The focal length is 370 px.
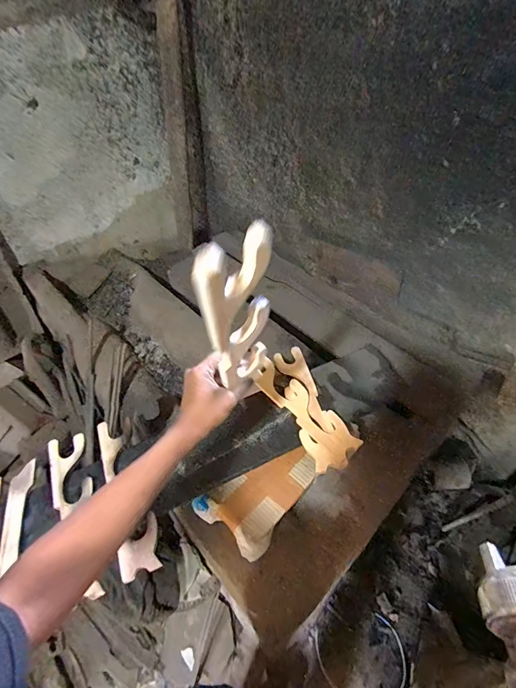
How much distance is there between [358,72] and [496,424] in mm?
1197

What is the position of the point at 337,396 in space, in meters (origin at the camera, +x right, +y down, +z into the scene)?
(0.176, 0.116, 0.828)

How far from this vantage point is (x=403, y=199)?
1.095 m

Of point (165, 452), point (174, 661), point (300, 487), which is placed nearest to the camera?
point (165, 452)

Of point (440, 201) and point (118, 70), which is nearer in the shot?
point (440, 201)

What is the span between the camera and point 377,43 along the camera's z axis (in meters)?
0.912

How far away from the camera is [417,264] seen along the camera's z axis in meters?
1.138

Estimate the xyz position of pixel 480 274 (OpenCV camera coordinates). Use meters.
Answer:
(0.618, -0.192, 1.030)

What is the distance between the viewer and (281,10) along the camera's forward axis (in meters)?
1.022

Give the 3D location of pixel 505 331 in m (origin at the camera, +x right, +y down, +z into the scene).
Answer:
(0.726, -0.038, 1.090)

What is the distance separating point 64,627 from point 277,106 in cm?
174.5

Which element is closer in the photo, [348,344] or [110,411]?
[110,411]

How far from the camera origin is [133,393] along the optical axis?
1093mm

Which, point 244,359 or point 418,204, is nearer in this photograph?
point 244,359

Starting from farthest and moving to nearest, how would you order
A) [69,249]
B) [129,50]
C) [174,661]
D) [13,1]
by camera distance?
[69,249], [129,50], [174,661], [13,1]

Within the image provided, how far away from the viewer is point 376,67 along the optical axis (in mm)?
947

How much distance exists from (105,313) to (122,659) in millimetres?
1088

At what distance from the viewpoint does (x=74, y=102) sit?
1.208m

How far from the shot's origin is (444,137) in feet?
3.089

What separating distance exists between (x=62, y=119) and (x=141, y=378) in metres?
0.880

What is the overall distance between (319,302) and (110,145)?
3.163ft

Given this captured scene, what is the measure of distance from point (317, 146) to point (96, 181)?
82.9cm

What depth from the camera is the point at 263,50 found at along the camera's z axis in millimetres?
1129
